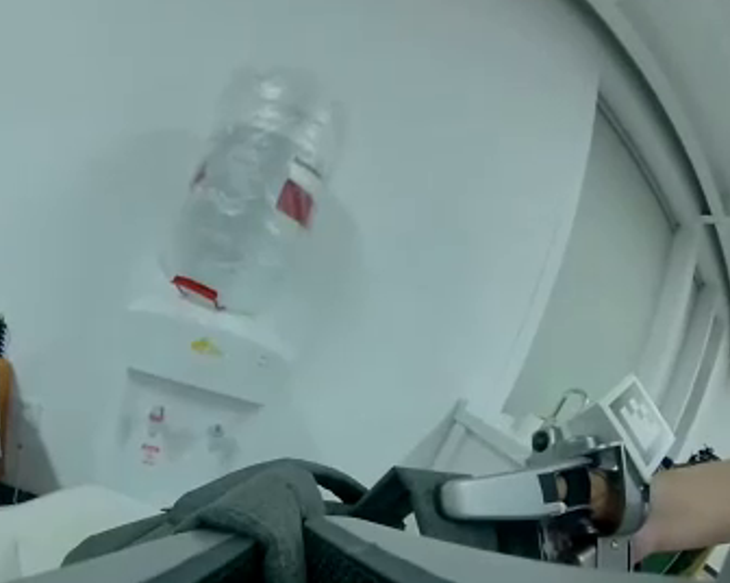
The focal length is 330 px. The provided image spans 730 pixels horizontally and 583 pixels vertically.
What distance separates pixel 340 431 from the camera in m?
0.95

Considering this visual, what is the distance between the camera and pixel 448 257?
107.8cm

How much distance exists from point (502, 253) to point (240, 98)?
0.97 m

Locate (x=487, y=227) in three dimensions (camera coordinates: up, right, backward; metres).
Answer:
(0.224, 0.420, -1.142)

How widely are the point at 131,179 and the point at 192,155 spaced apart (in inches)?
6.52

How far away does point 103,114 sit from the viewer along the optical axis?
64.6cm

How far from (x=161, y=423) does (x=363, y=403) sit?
2.069ft

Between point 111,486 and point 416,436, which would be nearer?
point 111,486

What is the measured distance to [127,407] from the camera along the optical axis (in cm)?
44.3

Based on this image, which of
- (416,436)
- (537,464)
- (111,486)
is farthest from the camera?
(416,436)

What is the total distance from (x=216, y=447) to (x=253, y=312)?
278 mm

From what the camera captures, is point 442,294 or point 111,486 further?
point 442,294

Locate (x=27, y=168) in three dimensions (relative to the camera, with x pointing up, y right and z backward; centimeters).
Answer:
(37.4, -82.8, -56.4)

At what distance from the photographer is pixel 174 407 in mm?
490

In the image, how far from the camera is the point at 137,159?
2.272ft

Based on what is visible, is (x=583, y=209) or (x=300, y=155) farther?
(x=583, y=209)

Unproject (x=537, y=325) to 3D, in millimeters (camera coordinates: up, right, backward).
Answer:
(-116, 706, -1309)

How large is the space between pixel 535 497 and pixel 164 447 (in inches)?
23.51

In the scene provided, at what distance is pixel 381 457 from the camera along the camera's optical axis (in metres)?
1.03

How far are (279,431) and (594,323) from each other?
1.74m

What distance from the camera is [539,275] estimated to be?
128.5cm

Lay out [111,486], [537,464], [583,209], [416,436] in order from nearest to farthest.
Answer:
[537,464] < [111,486] < [416,436] < [583,209]

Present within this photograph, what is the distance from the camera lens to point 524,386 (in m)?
1.40
